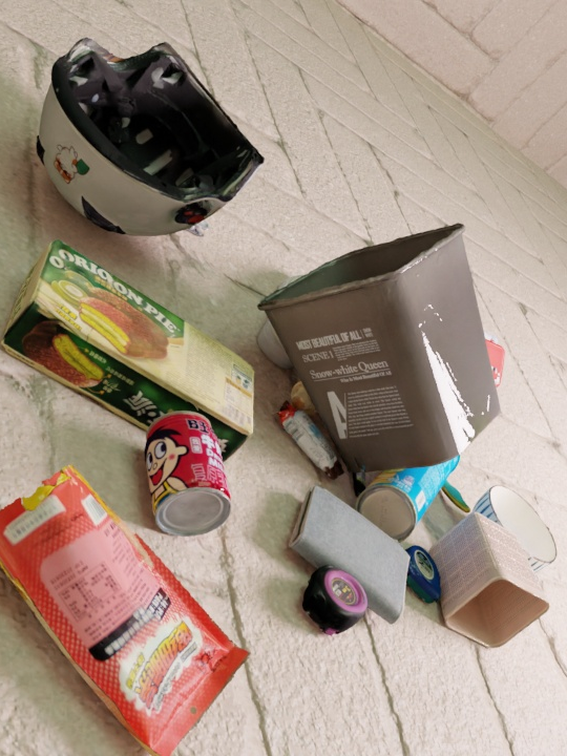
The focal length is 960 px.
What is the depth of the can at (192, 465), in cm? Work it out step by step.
Edges: (174, 412), (197, 535)
Actual size ≈ 11.0 cm
Apparent size = √((197 - 174)² + (535 - 412)²) = 125 px
Distance = focal length × actual size / apparent size = 960 × 11.0 / 125 = 84.5 cm
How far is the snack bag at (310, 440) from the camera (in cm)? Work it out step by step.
Edges: (281, 404), (339, 475)
Actual size ≈ 10.1 cm
Apparent size = √((339 - 281)² + (475 - 404)²) = 92 px
Distance = focal length × actual size / apparent size = 960 × 10.1 / 92 = 105.4 cm
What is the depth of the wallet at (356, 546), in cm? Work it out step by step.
Edges: (299, 513), (405, 593)
Actual size ≈ 13.3 cm
Apparent size = √((405 - 299)² + (593 - 513)²) = 133 px
Distance = focal length × actual size / apparent size = 960 × 13.3 / 133 = 96.0 cm
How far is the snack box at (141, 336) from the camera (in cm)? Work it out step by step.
Edges: (20, 291), (253, 429)
Actual size ≈ 25.6 cm
Apparent size = √((253 - 20)² + (429 - 291)²) = 271 px
Distance = focal length × actual size / apparent size = 960 × 25.6 / 271 = 90.7 cm
